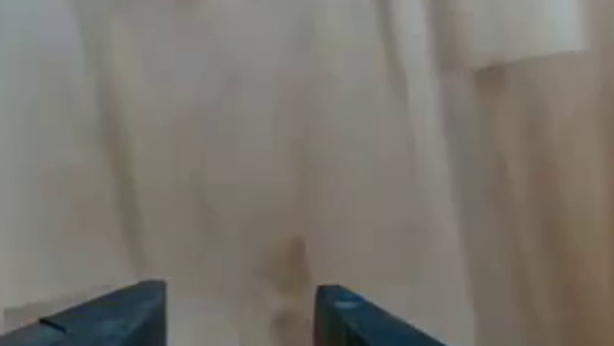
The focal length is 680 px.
<question>So is the spot at pixel (539, 179) further from the camera than 0.093 m, would you say? Answer yes or no.</question>
<answer>yes</answer>
<question>What depth does the camera see the spot at pixel (334, 40) at (meters)? Number only.</question>
<answer>0.195</answer>
<question>i need the depth for the spot at pixel (233, 42)
In meters, please. Number only.</question>
<answer>0.189</answer>
